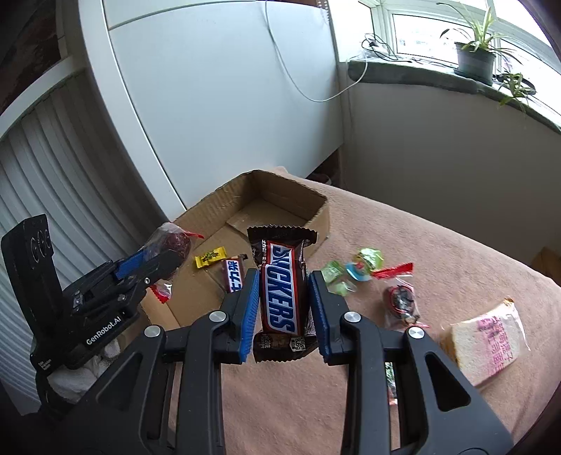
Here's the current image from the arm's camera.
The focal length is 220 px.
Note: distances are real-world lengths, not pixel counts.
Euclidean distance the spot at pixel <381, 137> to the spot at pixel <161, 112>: 657 millimetres
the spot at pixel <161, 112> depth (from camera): 265 millimetres
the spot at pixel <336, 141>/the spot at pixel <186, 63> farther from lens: The spot at pixel <336, 141>
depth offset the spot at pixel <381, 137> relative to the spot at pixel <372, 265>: 404 millimetres
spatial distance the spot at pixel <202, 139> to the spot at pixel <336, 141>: 527 millimetres
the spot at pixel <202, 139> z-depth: 345 millimetres
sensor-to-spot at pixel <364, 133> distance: 679 millimetres
